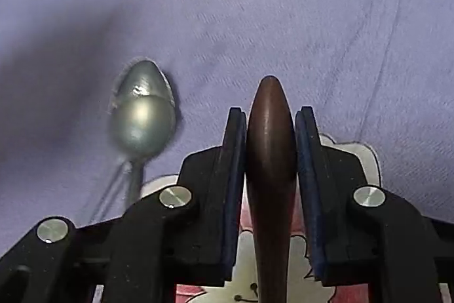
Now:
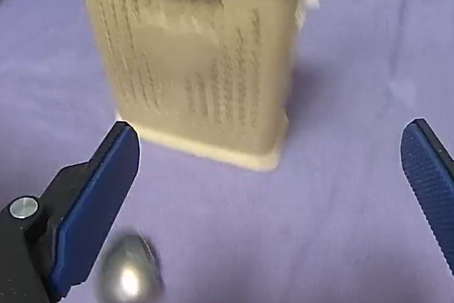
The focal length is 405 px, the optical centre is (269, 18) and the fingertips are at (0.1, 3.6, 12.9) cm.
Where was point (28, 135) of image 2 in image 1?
[49, 0]
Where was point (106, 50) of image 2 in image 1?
out of view
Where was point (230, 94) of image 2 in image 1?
out of view
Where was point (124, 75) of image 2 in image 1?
out of view
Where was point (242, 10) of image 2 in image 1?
out of view
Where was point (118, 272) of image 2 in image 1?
[131, 107]
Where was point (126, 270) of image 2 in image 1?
[139, 102]
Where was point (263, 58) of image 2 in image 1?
out of view
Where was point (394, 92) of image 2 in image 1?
out of view
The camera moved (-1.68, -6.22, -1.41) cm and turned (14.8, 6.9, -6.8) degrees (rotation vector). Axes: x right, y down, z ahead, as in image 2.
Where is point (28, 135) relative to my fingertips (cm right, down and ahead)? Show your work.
Match in image 1: (49, 0)
Lens distortion: too large to triangulate
Estimated depth ≈ 28.2 cm
Right of the camera ≈ -20.1 cm
Down from the camera ≈ 9.8 cm
From the fingertips = (right, down, depth) − fingertips = (-20.1, 9.8, 28.2) − (0.1, 3.6, 12.9) = (-20.2, 6.2, 15.3) cm
Between the fingers? no
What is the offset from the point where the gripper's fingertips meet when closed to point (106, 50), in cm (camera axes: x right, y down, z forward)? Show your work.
Match in image 1: out of view, so can't triangulate
Estimated depth ≈ 26.0 cm
Right of the camera ≈ -11.2 cm
Down from the camera ≈ 2.2 cm
From the fingertips = (right, down, depth) − fingertips = (-11.2, 2.2, 26.0) − (0.1, 3.6, 12.9) = (-11.3, -1.4, 13.1) cm
Between the fingers? no
